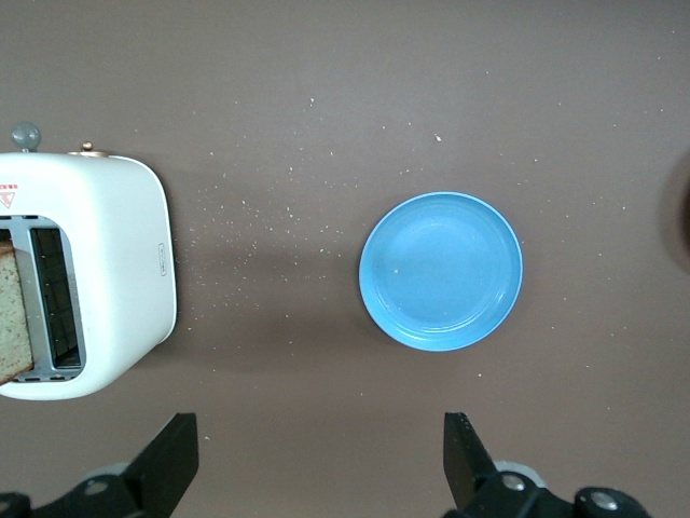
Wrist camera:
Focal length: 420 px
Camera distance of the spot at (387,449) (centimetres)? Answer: 57.7 centimetres.
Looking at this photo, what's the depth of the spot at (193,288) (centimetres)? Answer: 52.4 centimetres.
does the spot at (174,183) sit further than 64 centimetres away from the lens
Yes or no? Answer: No.
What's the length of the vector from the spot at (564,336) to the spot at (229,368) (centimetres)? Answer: 44.4 centimetres.
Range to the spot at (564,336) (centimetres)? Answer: 54.9 centimetres.
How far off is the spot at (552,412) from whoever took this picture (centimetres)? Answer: 57.2 centimetres.
